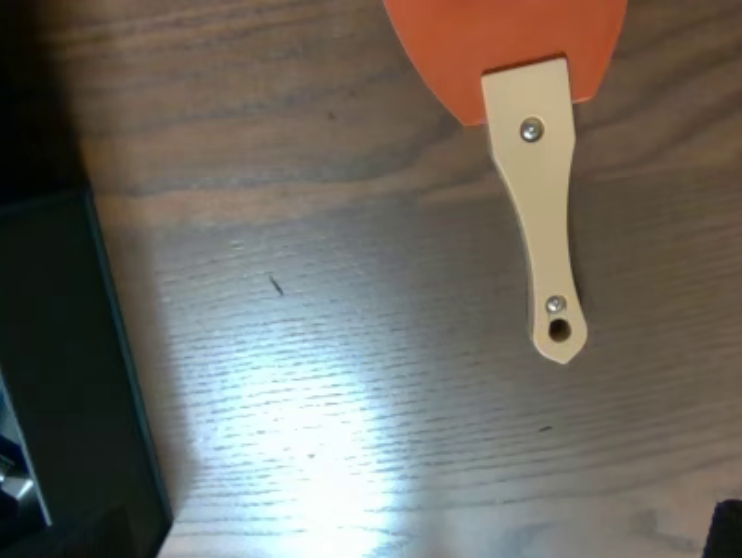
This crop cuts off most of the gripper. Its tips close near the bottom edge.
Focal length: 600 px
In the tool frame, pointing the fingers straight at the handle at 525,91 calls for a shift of 4.1cm right and 5.9cm up.
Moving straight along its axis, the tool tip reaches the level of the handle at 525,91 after 17.8cm.
